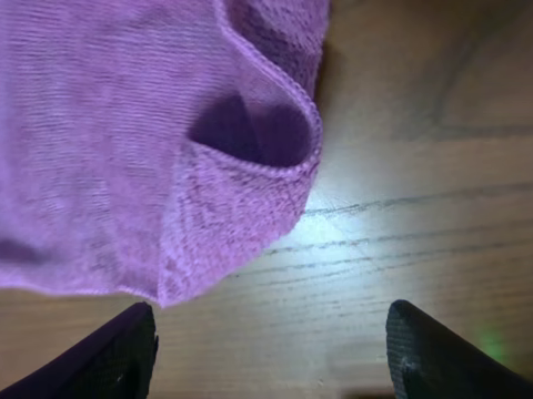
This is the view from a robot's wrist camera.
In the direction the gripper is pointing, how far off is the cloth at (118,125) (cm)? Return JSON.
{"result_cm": 9}
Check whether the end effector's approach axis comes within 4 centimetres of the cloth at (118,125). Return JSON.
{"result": false}
